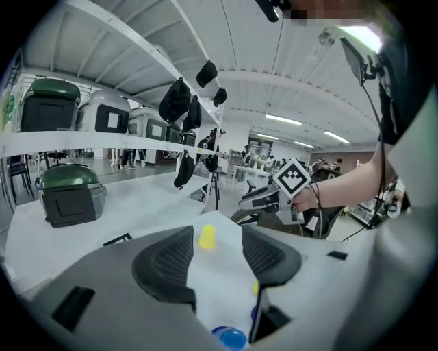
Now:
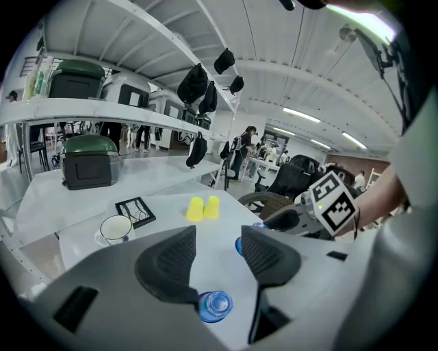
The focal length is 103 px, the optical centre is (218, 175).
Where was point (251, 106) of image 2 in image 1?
[234, 115]
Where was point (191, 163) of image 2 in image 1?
[180, 183]
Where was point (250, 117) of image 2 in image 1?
[234, 126]
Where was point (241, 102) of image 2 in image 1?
[224, 113]
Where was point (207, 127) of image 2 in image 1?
[193, 142]
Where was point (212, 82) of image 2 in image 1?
[195, 97]
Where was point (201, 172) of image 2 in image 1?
[190, 190]
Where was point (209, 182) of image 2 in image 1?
[200, 196]
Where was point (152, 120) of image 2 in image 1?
[132, 145]
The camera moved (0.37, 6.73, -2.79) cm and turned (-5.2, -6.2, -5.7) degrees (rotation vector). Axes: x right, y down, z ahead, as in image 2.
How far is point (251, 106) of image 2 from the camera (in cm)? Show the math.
In image 1: (234, 115)
Lens distortion: too large to triangulate
Depth ≈ 391.3 cm
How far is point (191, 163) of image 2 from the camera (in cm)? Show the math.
In image 1: (180, 183)
Lens distortion: small
With the camera's turn undone = (180, 183) rotated by (5.2, 6.2, 5.7) degrees = (192, 170)
Parallax in y = 170 − 163 = 7 px, too small to triangulate
Depth ≈ 81.2 cm
